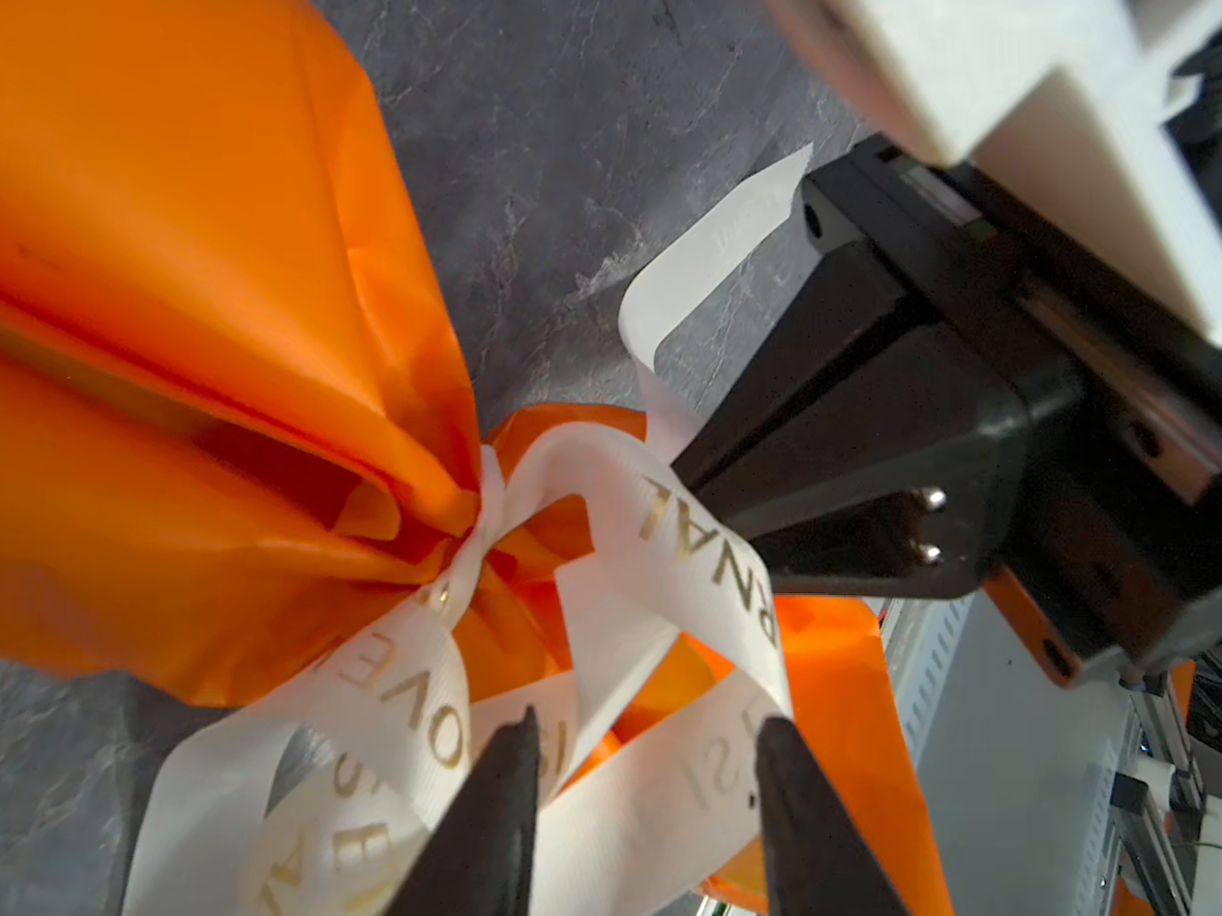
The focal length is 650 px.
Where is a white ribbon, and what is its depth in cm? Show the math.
Location: (298, 872)
Edges: (453, 558), (746, 843)
Apparent size = √((746 − 453)² + (843 − 558)²) = 409 px
Real size ≈ 7.1 cm
Distance from the camera = focal length × real size ÷ apparent size = 650 × 7.1 ÷ 409 = 11.3 cm
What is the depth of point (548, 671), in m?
0.131
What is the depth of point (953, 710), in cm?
40.8
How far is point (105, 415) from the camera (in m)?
0.089
